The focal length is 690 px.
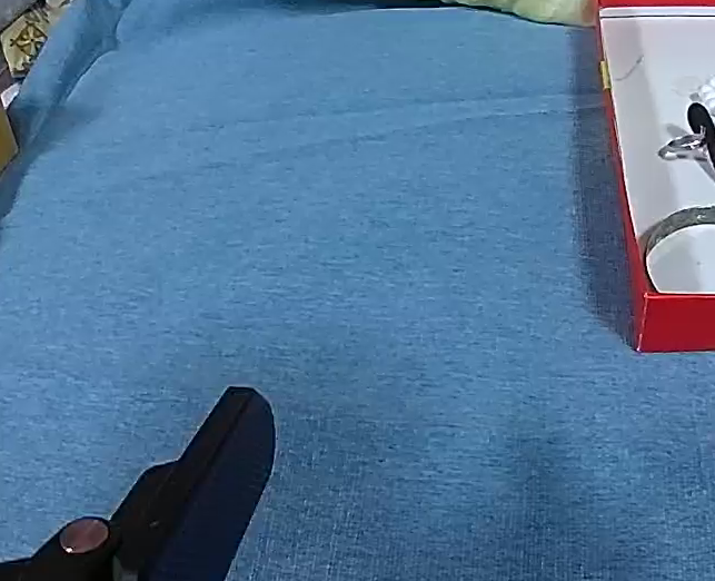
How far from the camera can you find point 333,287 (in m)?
0.280

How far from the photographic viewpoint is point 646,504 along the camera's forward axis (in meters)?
0.190

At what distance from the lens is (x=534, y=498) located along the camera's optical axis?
0.202 meters

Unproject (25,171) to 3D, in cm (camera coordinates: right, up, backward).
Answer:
(-21.5, 6.8, -39.5)

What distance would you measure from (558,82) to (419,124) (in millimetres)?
83

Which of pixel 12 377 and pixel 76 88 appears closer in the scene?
pixel 12 377

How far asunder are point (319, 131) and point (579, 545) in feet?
0.828

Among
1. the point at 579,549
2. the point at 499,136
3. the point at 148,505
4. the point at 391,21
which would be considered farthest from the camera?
the point at 391,21

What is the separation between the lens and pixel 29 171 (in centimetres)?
39.3

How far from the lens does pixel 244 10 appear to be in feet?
1.633

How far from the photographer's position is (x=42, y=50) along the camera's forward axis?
1.564ft

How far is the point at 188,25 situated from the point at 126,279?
27.8 centimetres

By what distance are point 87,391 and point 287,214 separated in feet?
0.403

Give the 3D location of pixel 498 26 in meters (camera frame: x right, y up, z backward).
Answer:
(0.089, 0.172, -0.414)

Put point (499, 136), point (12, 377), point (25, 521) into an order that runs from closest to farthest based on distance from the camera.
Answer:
point (25, 521) < point (12, 377) < point (499, 136)

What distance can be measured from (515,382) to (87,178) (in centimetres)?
27.5

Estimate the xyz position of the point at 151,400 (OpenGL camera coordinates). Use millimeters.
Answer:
(-82, -44, -259)

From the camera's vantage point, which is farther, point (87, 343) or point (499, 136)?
point (499, 136)

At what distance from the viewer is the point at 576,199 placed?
0.288 meters

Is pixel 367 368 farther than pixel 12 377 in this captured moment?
No

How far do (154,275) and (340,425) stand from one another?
12.6 centimetres

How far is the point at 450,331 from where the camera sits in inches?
9.95

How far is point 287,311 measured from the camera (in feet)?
0.906
